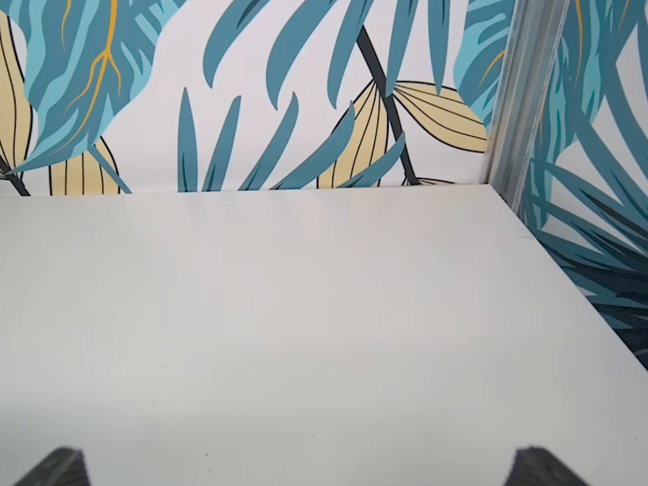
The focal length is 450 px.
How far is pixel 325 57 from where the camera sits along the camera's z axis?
0.45 metres

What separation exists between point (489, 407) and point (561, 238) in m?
0.24

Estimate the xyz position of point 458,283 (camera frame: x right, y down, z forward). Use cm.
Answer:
(10.7, 2.9, 37.0)

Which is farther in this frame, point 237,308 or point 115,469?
point 237,308

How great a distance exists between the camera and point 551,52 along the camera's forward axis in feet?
1.46

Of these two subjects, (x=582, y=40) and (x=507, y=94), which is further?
(x=507, y=94)

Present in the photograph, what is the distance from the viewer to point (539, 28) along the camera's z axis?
43.9 cm

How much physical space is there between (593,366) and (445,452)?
0.12m

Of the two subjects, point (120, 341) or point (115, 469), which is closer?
point (115, 469)

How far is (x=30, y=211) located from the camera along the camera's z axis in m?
0.43

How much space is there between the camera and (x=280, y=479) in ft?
0.78

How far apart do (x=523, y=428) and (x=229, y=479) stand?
0.544ft

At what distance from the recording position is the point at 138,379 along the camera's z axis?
28.2cm

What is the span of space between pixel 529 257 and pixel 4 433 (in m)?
0.40

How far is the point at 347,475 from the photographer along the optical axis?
9.53 inches

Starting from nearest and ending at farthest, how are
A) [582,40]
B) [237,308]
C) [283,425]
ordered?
[283,425] < [237,308] < [582,40]

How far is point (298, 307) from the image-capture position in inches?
13.41

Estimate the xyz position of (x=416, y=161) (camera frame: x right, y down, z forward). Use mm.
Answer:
(106, -90, 525)

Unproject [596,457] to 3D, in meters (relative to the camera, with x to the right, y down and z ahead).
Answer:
(0.145, 0.106, 0.256)

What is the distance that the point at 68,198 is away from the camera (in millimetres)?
455

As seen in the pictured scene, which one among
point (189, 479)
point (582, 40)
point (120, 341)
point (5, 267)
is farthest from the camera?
point (582, 40)

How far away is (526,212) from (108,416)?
0.45 meters

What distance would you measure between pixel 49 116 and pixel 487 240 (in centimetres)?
45.0
